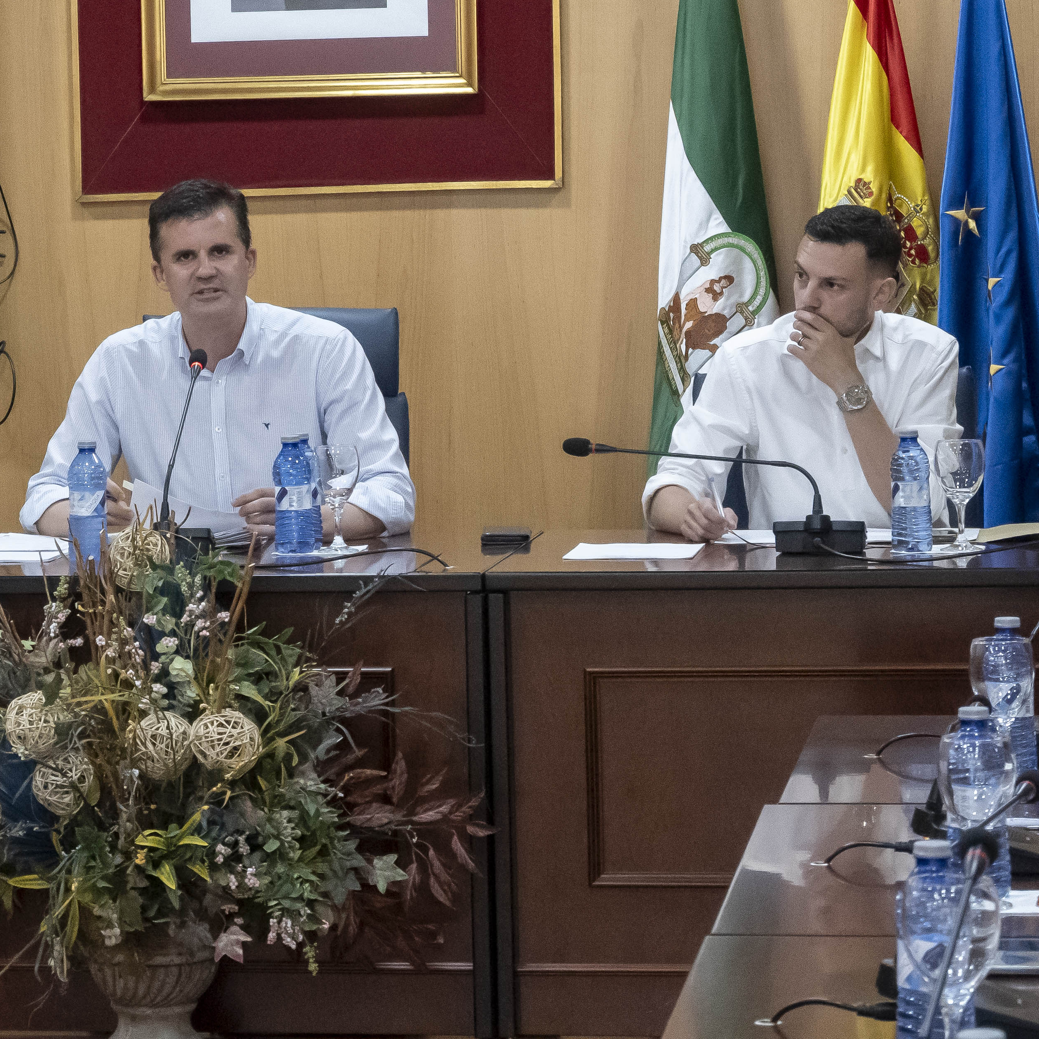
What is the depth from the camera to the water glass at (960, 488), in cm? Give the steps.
Opposite edges: (960, 438), (960, 543)
Real span parallel to the image plane ≈ 17.4 cm
Span in pixels = 543 - 438 = 105 px
Focal length ≈ 4790 px
Distance = focal length * real span / span in pixels = 4790 * 17.4 / 105 = 793.8 cm
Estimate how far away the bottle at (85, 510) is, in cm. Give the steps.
Opposite edges: (87, 441), (87, 563)
Real span parallel to the image plane ≈ 21.0 cm
Span in pixels = 563 - 441 = 122 px
Distance = focal length * real span / span in pixels = 4790 * 21.0 / 122 = 824.5 cm
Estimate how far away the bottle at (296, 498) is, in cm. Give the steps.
Opposite edges: (296, 435), (298, 555)
Real span parallel to the image plane ≈ 20.7 cm
Span in pixels = sqrt((298 - 296)^2 + (555 - 435)^2) = 120 px
Distance = focal length * real span / span in pixels = 4790 * 20.7 / 120 = 826.3 cm
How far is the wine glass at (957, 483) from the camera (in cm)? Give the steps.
Opposite edges: (959, 438), (959, 543)
Real span parallel to the image plane ≈ 17.4 cm
Span in pixels = 543 - 438 = 105 px
Distance = focal length * real span / span in pixels = 4790 * 17.4 / 105 = 793.8 cm
